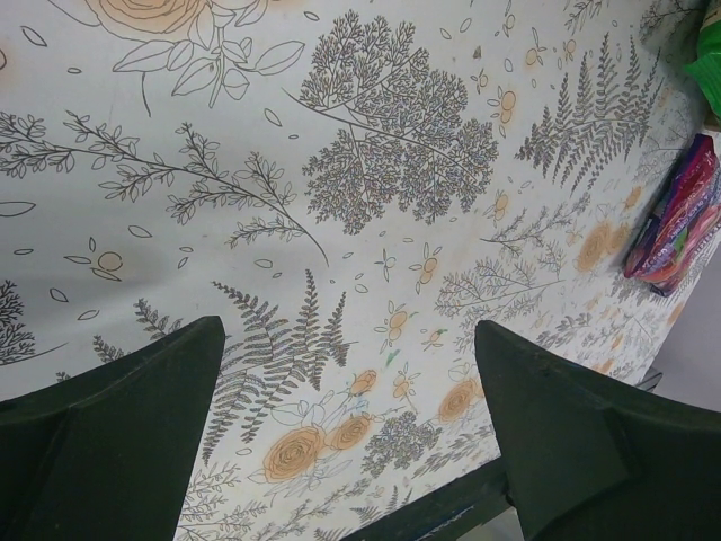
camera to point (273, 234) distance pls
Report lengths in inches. 7.2 inches
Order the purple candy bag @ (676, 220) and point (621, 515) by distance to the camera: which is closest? point (621, 515)
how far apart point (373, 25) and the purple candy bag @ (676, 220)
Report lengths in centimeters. 35.7 centimeters
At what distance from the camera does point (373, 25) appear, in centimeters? 16.8 centimeters
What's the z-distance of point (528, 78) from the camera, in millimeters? 232 millimeters
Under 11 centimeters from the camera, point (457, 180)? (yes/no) no
